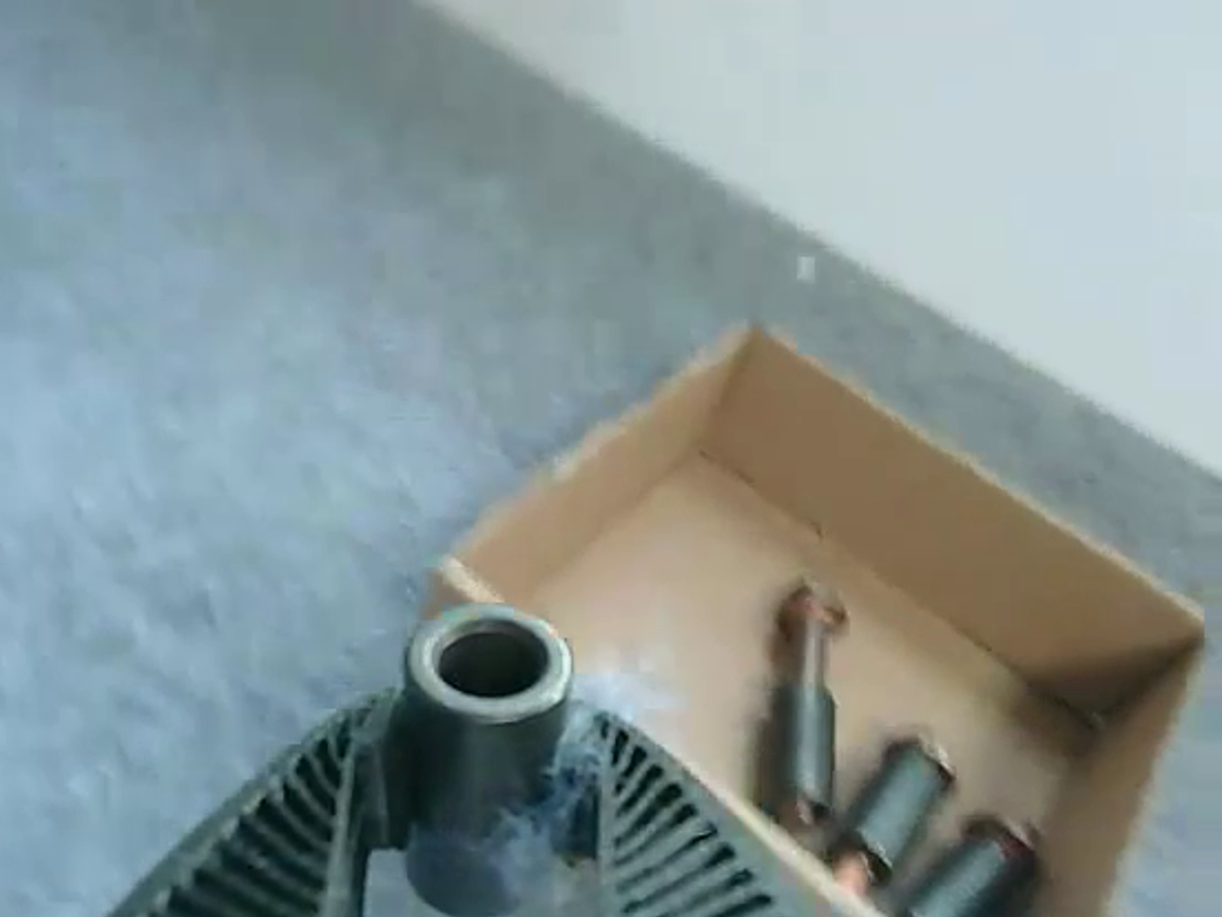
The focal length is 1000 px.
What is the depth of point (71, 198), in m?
0.356
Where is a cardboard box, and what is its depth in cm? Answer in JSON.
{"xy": [1003, 632], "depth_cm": 30.2}
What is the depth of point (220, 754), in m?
0.232
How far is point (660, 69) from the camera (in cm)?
46.9
